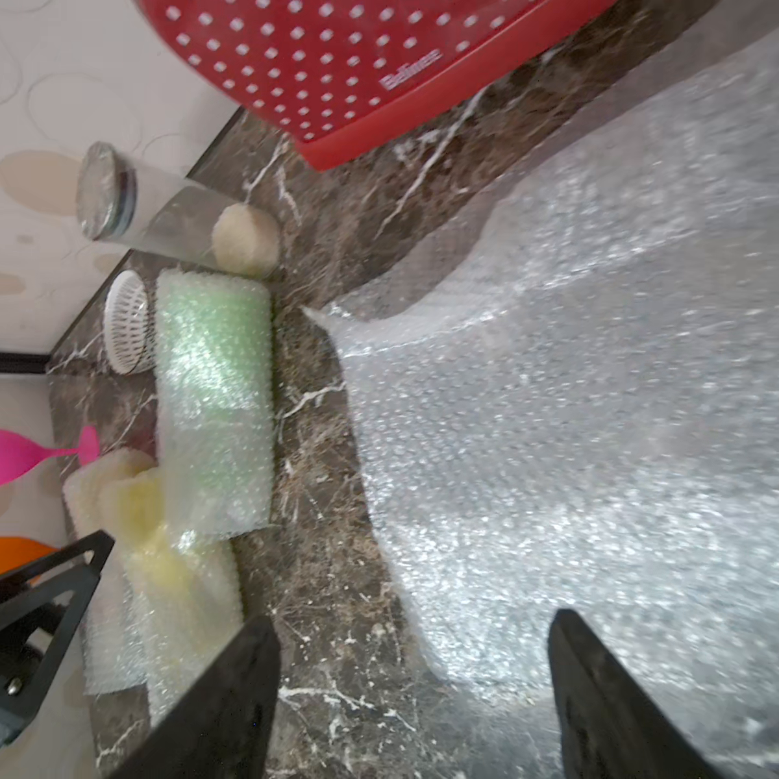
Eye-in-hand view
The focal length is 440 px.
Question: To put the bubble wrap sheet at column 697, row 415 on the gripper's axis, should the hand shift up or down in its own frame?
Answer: down

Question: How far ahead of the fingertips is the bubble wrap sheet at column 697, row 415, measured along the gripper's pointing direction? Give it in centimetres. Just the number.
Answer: 14.8

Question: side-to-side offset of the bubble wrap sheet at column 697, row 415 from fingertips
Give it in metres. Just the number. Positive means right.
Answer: 0.156

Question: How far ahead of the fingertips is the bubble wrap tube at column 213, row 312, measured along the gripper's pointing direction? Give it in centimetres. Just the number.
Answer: 30.2

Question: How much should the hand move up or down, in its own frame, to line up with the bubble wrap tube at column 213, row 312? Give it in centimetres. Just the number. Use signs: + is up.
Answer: -2.7

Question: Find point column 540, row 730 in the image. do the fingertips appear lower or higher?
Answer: higher

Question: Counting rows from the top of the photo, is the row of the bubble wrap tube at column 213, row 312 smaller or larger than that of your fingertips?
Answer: smaller

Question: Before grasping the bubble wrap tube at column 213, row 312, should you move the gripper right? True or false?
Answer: false

